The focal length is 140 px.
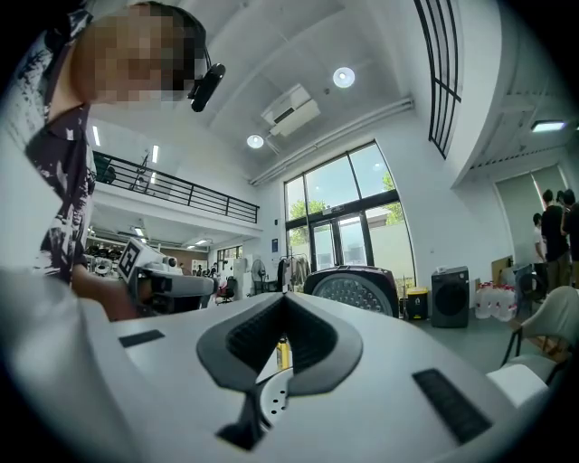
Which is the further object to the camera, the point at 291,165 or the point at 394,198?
the point at 291,165

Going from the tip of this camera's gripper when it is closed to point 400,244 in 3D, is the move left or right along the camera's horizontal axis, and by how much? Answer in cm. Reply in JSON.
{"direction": "right", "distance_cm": 254.4}

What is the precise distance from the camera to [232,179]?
5.016 metres

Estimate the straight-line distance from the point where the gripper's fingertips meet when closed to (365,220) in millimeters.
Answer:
3676

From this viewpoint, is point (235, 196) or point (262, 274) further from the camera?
point (235, 196)

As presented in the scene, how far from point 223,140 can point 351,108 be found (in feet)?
15.437

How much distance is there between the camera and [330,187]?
4042 millimetres

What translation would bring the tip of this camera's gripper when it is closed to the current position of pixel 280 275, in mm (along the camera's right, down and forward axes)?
(-203, 1404, 3836)

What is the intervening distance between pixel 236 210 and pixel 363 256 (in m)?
4.375

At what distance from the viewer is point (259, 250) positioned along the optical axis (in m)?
5.129

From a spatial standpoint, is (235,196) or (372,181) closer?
(372,181)

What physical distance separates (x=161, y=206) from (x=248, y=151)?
3.968m

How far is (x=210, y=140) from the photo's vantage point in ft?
14.042

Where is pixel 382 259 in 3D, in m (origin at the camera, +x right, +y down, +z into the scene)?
(2.201, 0.756, 2.771)

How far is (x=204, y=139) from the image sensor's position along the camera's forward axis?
4.105 m

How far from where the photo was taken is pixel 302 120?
3399mm

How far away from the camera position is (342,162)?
154.16 inches

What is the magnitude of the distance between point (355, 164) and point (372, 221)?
182.3 cm

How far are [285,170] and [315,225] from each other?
7.955 feet

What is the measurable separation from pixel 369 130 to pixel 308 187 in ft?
8.731

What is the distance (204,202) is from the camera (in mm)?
3997

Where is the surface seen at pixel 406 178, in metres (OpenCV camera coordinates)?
(2.716, -1.104, 2.442)

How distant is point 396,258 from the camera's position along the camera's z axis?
100.59 inches

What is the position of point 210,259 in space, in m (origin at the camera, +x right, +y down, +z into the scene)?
(-4.534, 1.946, 7.238)

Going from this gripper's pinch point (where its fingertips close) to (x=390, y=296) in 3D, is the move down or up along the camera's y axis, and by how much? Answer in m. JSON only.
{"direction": "down", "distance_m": 0.099}
